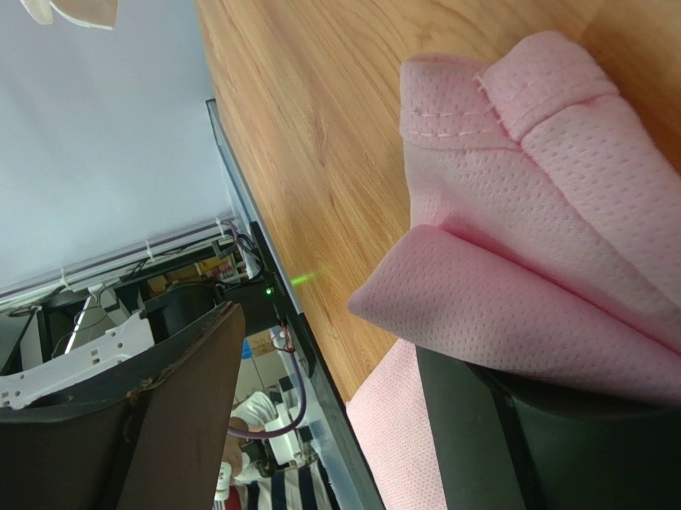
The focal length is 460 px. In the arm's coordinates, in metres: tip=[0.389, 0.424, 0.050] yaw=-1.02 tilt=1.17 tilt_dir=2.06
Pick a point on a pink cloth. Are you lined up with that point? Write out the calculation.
Pink cloth: pixel (566, 275)
Where the gripper would land if lowered vertically: (418, 273)
Offset right in the picture: about 0.052 m
Offset up in the picture: about 0.060 m
Picture right, in the arm's axes = (cos(yaw), sin(yaw)) = (cos(-1.02), sin(-1.02)) = (0.523, -0.852)
Picture up, in the arm's axes = (-sin(yaw), cos(yaw)) = (0.852, 0.523)
Move = offset right * picture right + offset up * picture up = 0.052 * (0.523, -0.852) + 0.060 * (0.852, 0.523) = (0.078, -0.013) m
New position = tip + move = (0.389, 0.424) + (0.078, -0.013) = (0.467, 0.411) m
Length of the move = sqrt(0.078^2 + (-0.013)^2) = 0.079 m
Lined up (within 0.02 m)? 0.079 >= 0.02, so no
